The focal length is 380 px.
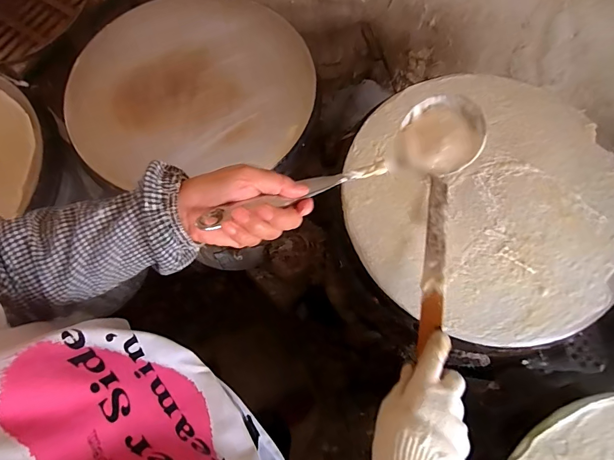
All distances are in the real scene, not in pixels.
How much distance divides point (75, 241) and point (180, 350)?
15.7cm

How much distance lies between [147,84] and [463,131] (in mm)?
469

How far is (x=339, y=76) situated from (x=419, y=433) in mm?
904

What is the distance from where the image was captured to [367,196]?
54.8 centimetres

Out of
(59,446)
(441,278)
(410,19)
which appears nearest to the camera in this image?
(59,446)

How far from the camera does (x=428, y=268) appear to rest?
0.498 meters

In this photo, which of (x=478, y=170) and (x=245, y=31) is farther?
(x=245, y=31)

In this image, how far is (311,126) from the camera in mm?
587

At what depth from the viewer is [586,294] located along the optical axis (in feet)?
1.741

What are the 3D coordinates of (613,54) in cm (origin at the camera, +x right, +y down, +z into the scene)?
(50.6, -29.2, 68.8)

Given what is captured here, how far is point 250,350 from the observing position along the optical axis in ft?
4.453

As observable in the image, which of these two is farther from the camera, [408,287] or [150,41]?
[150,41]

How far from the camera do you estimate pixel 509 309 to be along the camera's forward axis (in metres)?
0.512

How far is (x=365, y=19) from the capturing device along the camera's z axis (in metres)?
0.843

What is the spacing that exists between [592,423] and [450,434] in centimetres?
22.6

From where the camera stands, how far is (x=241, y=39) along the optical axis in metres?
0.627

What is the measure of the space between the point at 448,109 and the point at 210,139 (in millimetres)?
324

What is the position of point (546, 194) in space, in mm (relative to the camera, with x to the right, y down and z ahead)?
(326, -49, 560)

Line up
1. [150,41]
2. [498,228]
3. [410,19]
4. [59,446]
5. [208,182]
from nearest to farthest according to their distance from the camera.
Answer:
[59,446] → [208,182] → [498,228] → [150,41] → [410,19]

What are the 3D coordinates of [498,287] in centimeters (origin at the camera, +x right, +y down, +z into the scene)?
(24.4, 7.4, 52.0)

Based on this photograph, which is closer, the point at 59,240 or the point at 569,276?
the point at 59,240

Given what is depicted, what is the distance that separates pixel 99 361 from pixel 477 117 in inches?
17.91

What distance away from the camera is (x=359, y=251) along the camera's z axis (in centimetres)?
53.2
